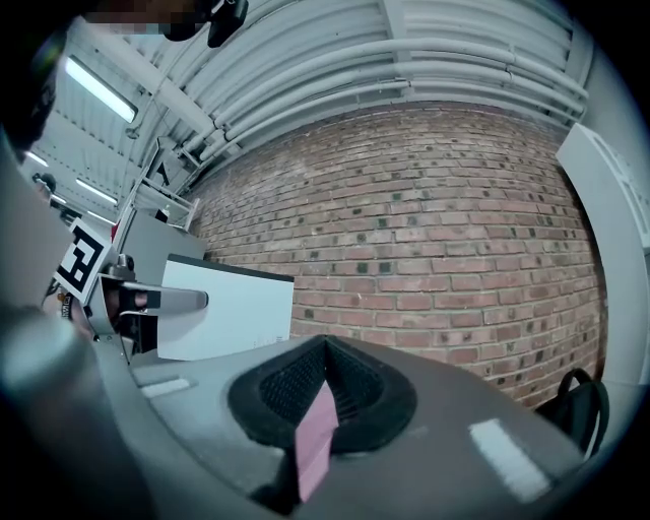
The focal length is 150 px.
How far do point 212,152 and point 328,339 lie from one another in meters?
1.93

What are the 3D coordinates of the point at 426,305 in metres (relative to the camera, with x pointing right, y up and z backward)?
(0.323, -0.145, -0.433)

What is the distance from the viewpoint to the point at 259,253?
2.476 feet

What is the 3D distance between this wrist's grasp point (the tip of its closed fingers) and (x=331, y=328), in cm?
45.8

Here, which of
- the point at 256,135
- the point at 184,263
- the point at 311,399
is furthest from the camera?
the point at 256,135

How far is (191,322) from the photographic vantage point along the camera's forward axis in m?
0.16

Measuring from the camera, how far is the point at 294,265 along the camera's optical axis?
0.66 meters

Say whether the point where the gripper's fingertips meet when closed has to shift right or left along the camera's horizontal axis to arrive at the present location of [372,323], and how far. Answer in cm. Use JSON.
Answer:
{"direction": "right", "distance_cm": 16.2}

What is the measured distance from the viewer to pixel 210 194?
4.219ft

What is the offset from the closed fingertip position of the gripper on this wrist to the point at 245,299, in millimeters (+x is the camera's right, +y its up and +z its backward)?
(-111, -4, -101)

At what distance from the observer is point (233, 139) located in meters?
1.06

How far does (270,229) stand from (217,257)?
0.47 m

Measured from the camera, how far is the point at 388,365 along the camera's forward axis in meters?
0.06

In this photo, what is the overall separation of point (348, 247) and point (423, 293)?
310mm

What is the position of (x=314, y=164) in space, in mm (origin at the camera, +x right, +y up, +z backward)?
(-66, 560, -810)

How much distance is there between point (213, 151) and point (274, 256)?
1.45m

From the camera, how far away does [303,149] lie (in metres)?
0.90

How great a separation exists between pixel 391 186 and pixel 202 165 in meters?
1.96

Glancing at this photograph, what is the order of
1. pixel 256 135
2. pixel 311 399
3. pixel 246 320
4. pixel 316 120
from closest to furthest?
pixel 311 399 < pixel 246 320 < pixel 316 120 < pixel 256 135

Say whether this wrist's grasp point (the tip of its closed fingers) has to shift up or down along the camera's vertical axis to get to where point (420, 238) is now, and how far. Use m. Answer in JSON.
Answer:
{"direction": "up", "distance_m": 0.132}

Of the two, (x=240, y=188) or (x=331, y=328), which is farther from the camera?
(x=240, y=188)

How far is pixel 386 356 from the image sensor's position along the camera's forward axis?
0.235 feet

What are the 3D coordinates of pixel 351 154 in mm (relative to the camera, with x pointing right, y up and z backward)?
(142, 569, -730)

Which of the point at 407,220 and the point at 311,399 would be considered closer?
the point at 311,399

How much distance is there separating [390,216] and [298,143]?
0.91m

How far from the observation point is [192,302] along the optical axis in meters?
0.15
